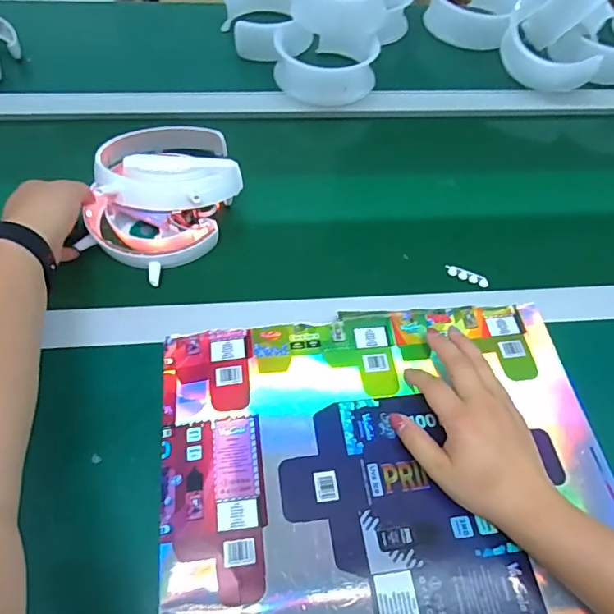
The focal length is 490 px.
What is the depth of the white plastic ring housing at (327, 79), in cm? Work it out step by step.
Opposite edges: (273, 73), (374, 73)
True size: about 14.2 cm
Size in the image = 374 - 273 = 101 px
Distance from the camera = focal length * true size / size in the image = 490 * 14.2 / 101 = 68.9 cm
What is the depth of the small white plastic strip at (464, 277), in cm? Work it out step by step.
Opposite edges: (444, 268), (489, 284)
True size: about 5.1 cm
Size in the image = sqrt((489 - 444)^2 + (284 - 268)^2) = 48 px
Distance from the camera = focal length * true size / size in the image = 490 * 5.1 / 48 = 52.1 cm
